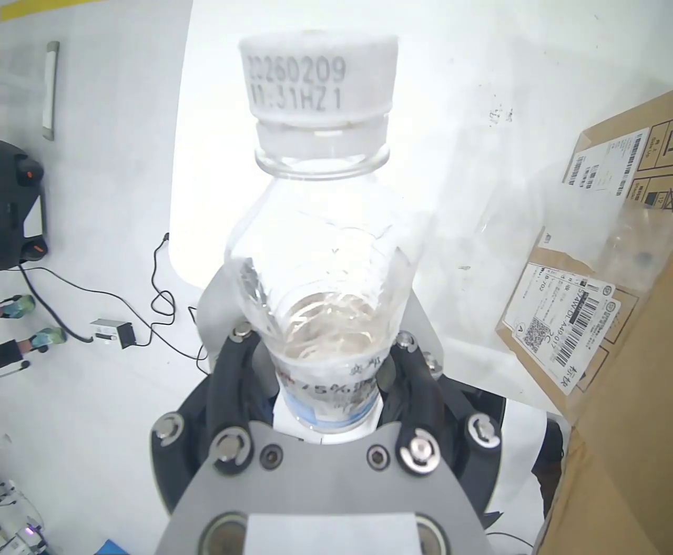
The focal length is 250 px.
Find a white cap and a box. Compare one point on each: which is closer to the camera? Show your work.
White cap: at (318, 89), depth: about 5.6 cm
Box: at (587, 320), depth: about 17.0 cm
Compare the depths: 5.6 < 17.0
Closer to the camera: white cap
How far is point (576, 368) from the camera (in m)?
0.166
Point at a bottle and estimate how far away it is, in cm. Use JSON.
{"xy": [321, 263], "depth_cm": 7.8}
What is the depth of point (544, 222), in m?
0.262
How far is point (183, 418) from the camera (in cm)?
7.3
